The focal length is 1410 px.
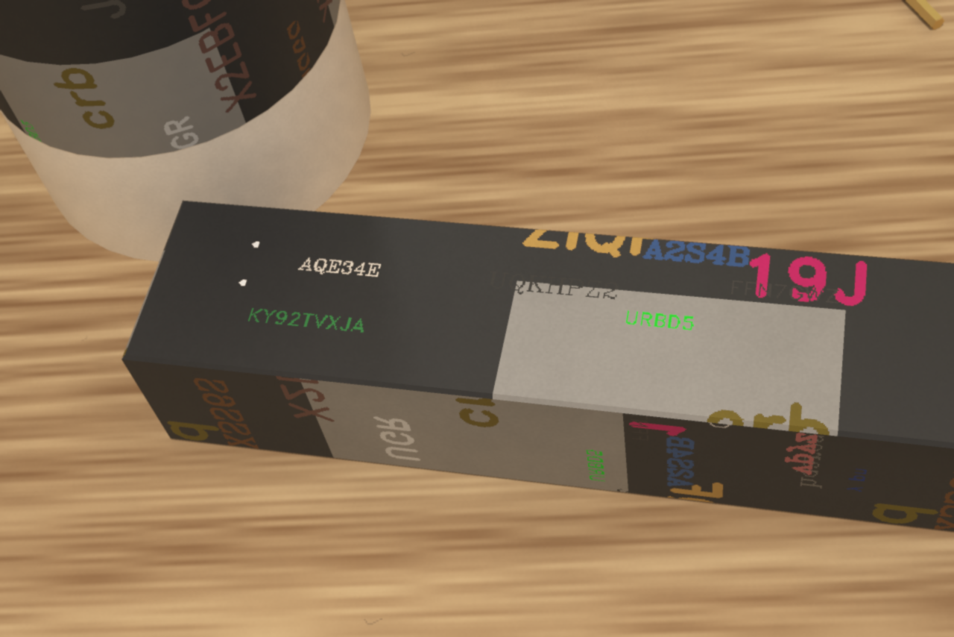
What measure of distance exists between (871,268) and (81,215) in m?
0.188

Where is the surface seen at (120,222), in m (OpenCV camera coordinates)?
(-0.086, -0.023, 0.339)

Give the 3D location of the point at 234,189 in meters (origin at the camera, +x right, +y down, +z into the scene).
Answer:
(-0.057, -0.030, 0.331)

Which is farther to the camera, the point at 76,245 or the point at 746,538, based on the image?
the point at 76,245

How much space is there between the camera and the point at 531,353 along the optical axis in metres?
0.280

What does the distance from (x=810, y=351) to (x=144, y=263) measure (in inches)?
6.61

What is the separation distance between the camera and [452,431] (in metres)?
0.291

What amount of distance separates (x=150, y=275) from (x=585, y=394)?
0.129m

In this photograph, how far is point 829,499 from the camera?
28.4cm

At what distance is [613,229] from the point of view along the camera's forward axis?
0.339 meters

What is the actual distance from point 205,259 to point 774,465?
5.00 inches

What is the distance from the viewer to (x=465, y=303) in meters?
0.289

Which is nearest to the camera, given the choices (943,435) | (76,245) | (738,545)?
(943,435)

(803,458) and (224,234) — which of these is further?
(224,234)

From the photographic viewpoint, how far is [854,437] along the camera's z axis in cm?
26.2

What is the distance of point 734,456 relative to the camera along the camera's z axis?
0.908ft

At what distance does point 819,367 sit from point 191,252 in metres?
0.134

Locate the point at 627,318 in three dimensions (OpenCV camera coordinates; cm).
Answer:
(3.0, 0.0, 28.2)

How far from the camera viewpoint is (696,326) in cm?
27.9

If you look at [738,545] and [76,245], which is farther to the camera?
[76,245]

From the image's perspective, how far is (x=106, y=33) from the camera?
285mm

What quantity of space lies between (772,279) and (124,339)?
15.5 cm

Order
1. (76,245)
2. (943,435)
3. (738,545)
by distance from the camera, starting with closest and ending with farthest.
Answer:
(943,435) < (738,545) < (76,245)
